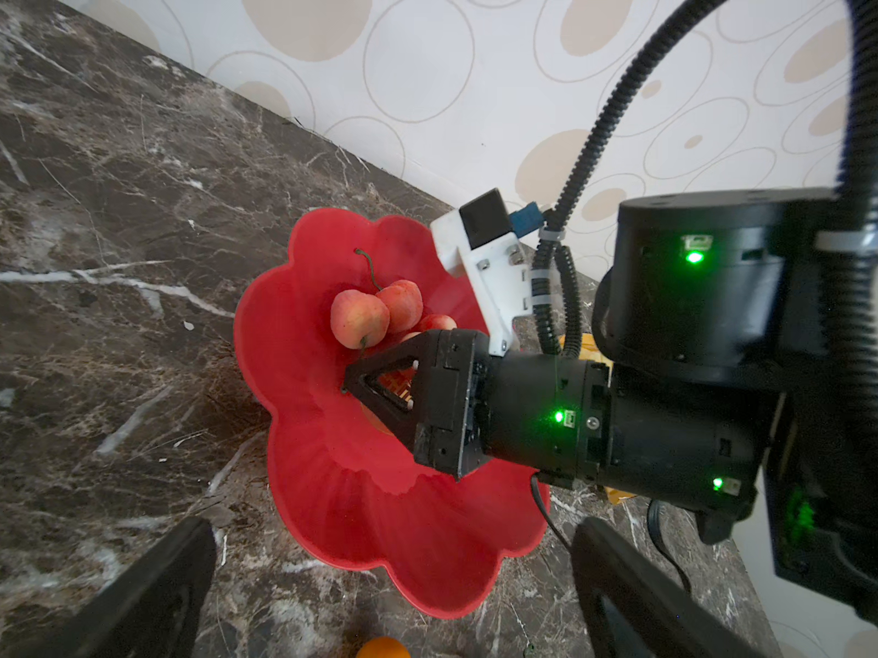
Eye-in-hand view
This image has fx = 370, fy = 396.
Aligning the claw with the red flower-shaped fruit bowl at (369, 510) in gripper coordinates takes 0.5 inches to the left and 4.1 inches down.
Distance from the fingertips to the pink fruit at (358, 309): 6.7 inches.
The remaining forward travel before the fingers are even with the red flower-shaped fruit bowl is 3.5 inches.
